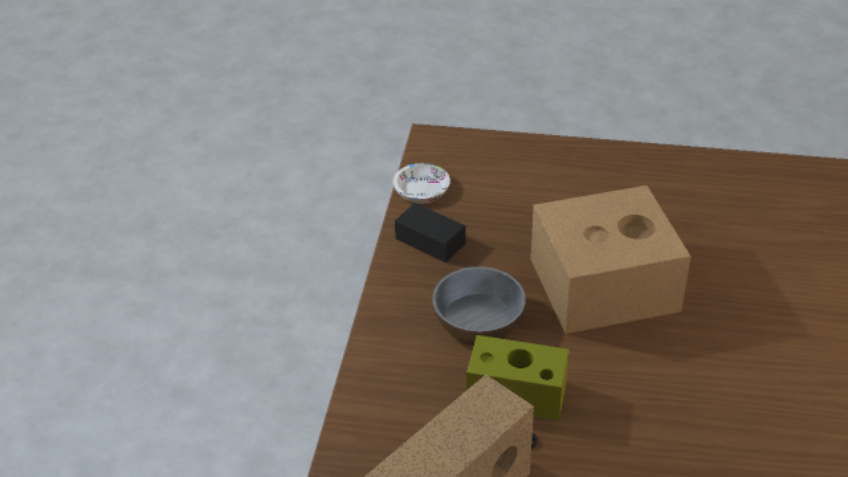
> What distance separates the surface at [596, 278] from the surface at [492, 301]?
12 cm
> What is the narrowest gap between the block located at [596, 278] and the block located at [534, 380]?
6 cm
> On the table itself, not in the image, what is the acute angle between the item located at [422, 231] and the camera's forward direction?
53°
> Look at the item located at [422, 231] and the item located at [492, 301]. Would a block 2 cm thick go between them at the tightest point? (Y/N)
Y
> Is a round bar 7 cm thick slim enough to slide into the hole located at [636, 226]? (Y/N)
N
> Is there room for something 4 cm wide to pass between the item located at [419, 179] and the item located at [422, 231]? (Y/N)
N
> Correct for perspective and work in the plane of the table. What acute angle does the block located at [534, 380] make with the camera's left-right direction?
13°
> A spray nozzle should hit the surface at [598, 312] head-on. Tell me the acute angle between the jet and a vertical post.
90°
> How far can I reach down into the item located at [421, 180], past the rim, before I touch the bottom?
1 cm
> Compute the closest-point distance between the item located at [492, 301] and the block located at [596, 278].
3 cm
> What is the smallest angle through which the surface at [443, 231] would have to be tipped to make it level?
0°
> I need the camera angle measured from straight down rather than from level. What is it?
49°
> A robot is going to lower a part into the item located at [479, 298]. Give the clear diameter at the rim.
8 cm
